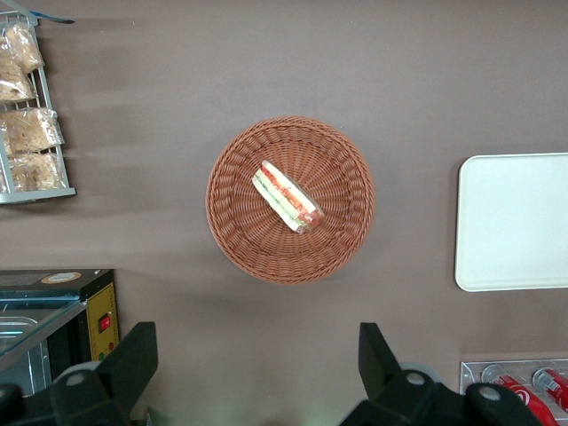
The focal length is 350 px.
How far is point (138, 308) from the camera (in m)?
0.653
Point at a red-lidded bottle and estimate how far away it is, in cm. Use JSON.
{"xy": [493, 374], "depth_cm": 68.4}
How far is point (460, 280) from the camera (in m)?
0.649
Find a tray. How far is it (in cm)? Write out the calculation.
Pixel: (511, 240)
Edge pixels: (511, 155), (511, 288)
Span in pixels = 288 - 155 = 133 px
Physical span: about 25.2 cm
Distance from the camera = focal length * physical span / span in pixels = 350 * 25.2 / 133 = 66.3 cm
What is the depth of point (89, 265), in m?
0.638
